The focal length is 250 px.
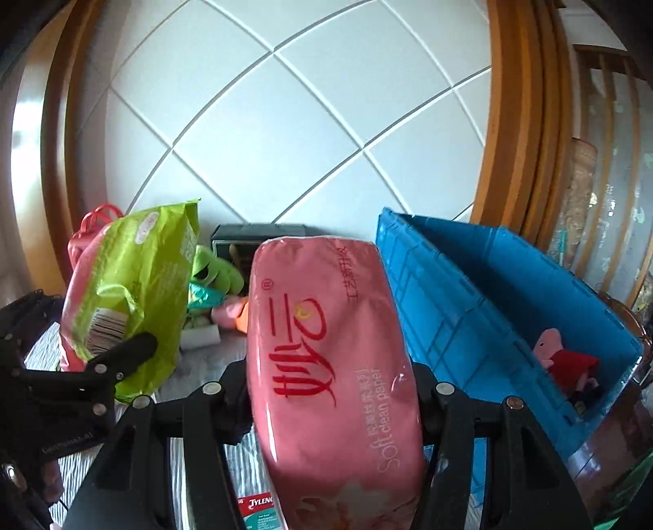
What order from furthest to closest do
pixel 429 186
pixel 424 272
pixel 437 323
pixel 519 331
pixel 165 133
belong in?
pixel 429 186
pixel 165 133
pixel 519 331
pixel 424 272
pixel 437 323

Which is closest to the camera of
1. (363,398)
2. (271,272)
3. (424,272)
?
(363,398)

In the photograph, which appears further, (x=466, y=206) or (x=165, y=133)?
(x=466, y=206)

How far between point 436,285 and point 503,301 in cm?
43.5

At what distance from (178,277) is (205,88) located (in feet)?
2.403

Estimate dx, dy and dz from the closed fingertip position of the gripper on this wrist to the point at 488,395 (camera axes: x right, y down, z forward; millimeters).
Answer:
(164, 85, 65)

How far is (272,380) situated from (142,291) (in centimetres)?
10.8

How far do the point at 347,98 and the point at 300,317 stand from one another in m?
0.762

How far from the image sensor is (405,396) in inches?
2.85

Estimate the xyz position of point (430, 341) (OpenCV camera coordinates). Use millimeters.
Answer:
(146, 91, 322)

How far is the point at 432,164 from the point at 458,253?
0.339 m

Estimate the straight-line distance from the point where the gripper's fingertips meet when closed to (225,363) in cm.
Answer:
45.9

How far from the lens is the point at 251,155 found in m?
0.665

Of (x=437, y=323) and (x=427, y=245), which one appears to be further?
(x=427, y=245)

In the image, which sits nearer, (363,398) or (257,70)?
(363,398)

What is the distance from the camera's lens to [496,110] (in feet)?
1.834

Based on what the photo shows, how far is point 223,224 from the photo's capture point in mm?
756

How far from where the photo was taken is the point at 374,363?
0.079 meters

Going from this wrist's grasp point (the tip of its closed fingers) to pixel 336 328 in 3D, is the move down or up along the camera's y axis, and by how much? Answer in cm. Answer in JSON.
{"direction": "up", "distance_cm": 1.9}

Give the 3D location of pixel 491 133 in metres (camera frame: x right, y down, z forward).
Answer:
(0.566, -0.487, 0.617)

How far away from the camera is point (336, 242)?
0.105 m

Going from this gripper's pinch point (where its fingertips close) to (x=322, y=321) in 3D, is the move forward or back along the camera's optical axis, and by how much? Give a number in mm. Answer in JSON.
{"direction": "back", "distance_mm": 46}

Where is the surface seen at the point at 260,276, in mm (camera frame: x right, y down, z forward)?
(-24, 0, 91)

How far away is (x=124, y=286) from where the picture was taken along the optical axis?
0.383ft

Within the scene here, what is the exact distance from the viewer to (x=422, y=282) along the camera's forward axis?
1.176 feet

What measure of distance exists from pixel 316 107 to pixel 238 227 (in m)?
0.434

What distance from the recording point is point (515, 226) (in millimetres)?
734
